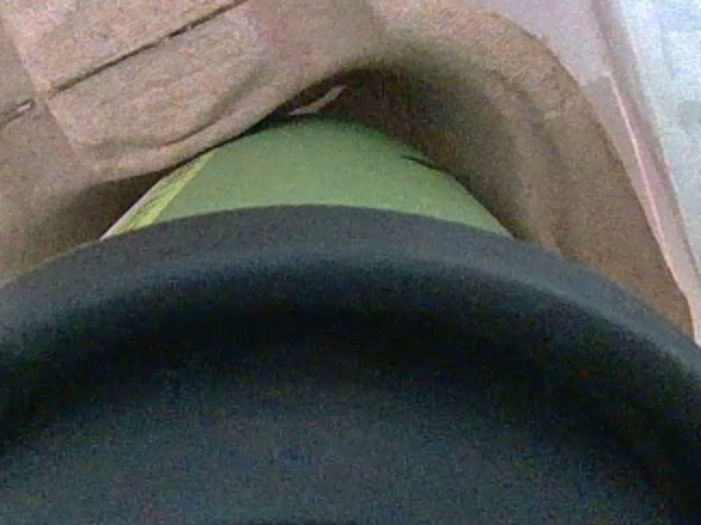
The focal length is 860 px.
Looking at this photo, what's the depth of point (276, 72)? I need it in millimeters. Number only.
118
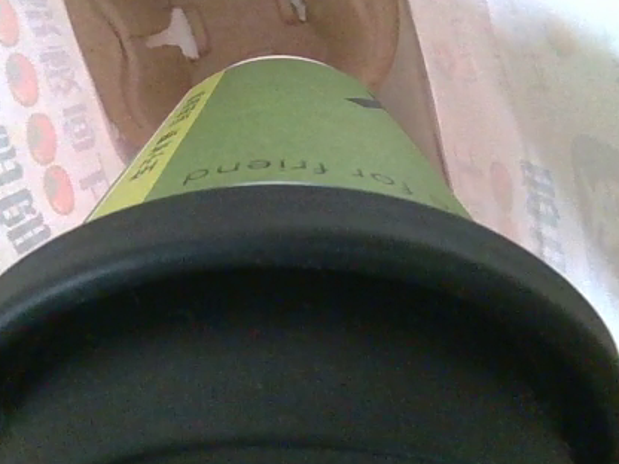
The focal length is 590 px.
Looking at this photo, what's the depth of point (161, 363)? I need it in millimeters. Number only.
56
